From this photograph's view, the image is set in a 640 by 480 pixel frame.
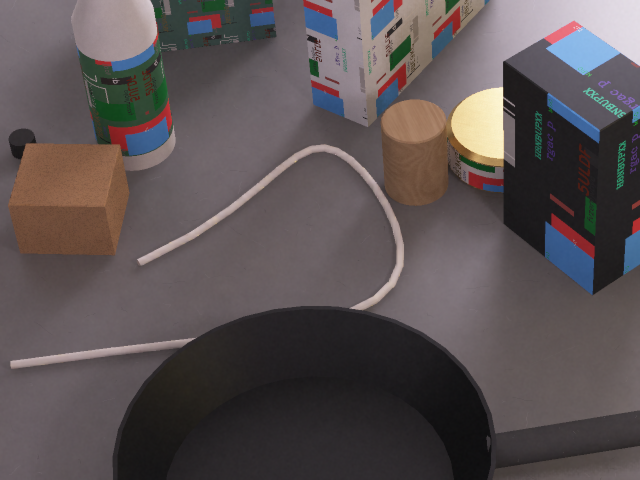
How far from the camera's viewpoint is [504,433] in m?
1.214

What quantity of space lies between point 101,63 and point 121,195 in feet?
0.324

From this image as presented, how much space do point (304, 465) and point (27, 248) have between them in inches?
11.37

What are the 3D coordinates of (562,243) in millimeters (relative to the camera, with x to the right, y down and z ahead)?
(167, 2, 1347)

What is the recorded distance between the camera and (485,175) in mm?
1411

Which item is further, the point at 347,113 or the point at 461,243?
the point at 347,113

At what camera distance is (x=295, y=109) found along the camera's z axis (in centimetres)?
150.6

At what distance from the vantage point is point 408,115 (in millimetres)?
1397

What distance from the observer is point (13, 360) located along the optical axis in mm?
1345

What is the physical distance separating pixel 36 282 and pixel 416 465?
1.056ft

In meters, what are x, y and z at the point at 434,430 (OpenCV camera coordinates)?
(0.075, 0.124, 1.271)

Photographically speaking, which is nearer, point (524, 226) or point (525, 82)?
point (525, 82)

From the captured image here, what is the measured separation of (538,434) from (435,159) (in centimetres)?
26.5

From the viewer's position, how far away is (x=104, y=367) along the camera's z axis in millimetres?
1335

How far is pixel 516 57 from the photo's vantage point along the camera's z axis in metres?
1.294

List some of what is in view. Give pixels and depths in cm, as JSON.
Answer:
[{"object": "cylinder", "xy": [415, 152], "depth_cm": 138.4}]

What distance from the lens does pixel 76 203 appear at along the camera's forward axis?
1.377m
